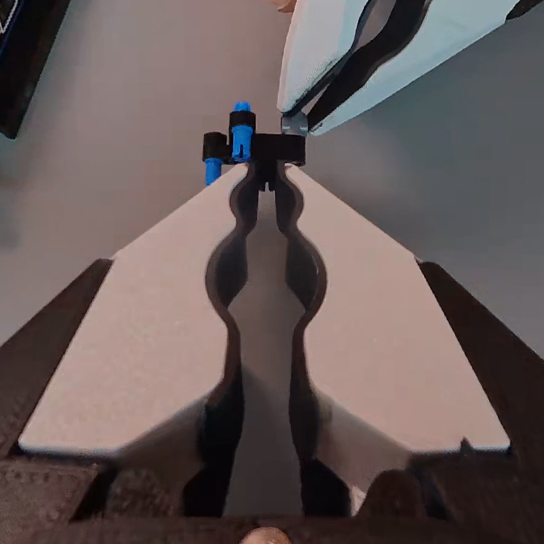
* **closer to camera (the spot at pixel (501, 45) vs the spot at pixel (356, 346)):** the spot at pixel (356, 346)
* **distance camera to the spot at pixel (525, 397):** 3 inches
* **depth separation the spot at pixel (244, 112) to the spot at pixel (96, 161):** 1 inch
* **distance the spot at pixel (525, 397) to the spot at pixel (96, 161):** 6 inches
